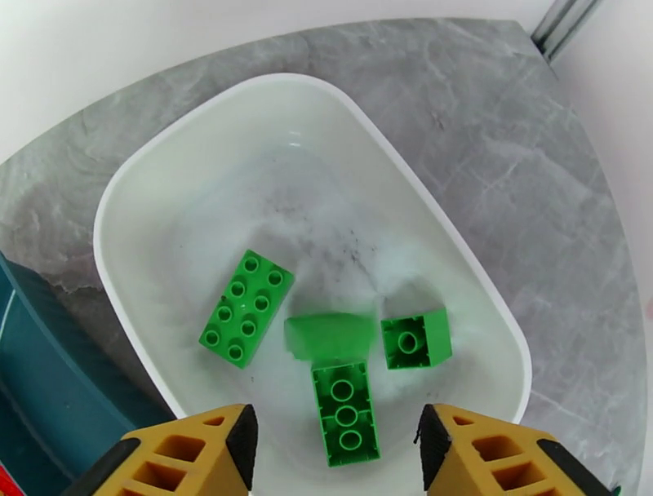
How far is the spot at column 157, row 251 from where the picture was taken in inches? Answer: 8 inches
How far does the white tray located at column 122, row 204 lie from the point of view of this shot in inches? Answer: 6 inches
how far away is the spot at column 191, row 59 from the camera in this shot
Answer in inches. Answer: 10 inches
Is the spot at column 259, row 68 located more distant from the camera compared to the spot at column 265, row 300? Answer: Yes
